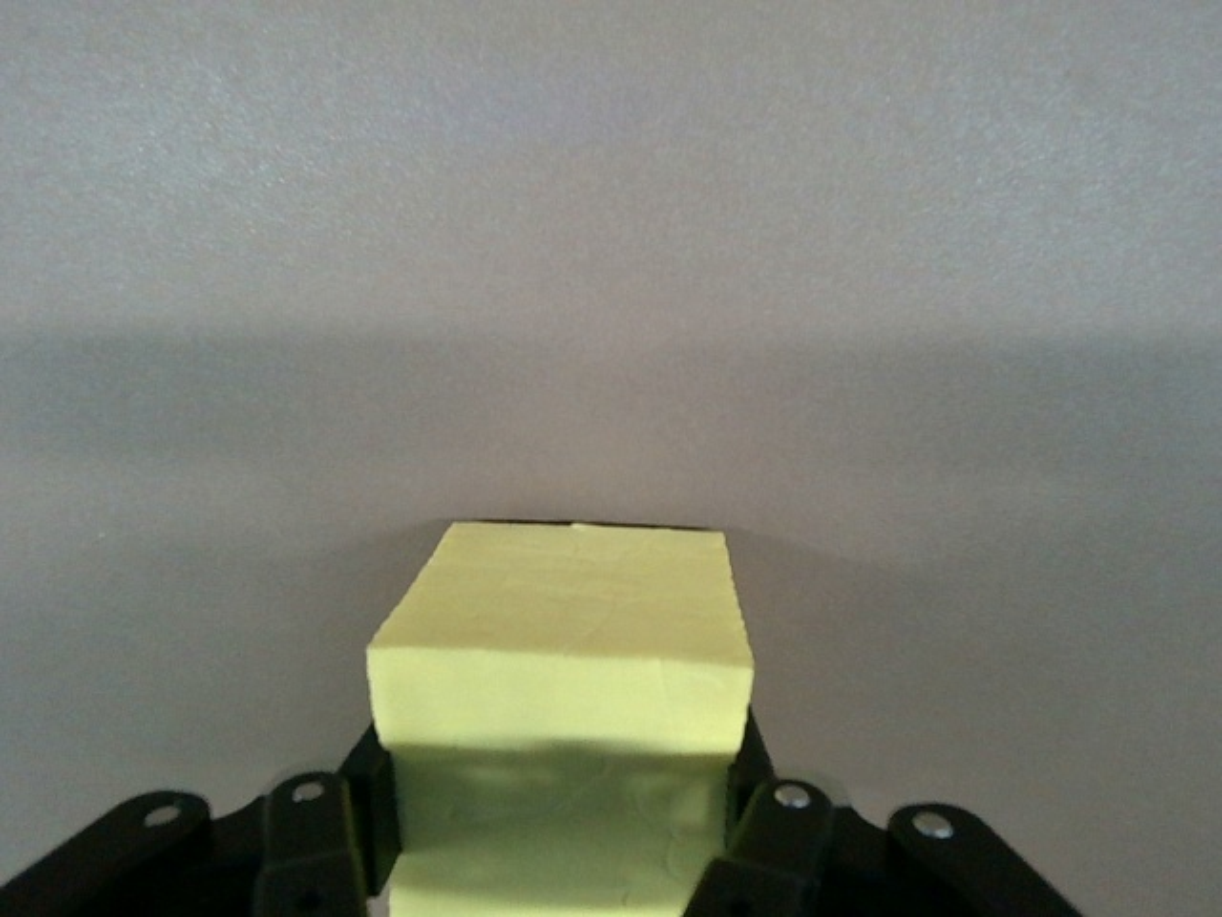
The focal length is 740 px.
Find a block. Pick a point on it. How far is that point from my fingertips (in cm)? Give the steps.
Where the fingertips would meet: at (570, 746), depth ≈ 16.4 cm
Block: at (562, 667), depth ≈ 11.8 cm
Ahead = object depth − fingertip depth = 11.8 − 16.4 = -4.6 cm
Right of the fingertips ≈ 0.2 cm
Down from the fingertips ≈ -3.0 cm
Total distance = √(ahead² + right² + down²) = √((-4.6)² + 0.2² + (-3.0)²) = 5.5 cm
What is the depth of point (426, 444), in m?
0.18
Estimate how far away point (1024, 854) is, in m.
0.20
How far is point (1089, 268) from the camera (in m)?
0.16
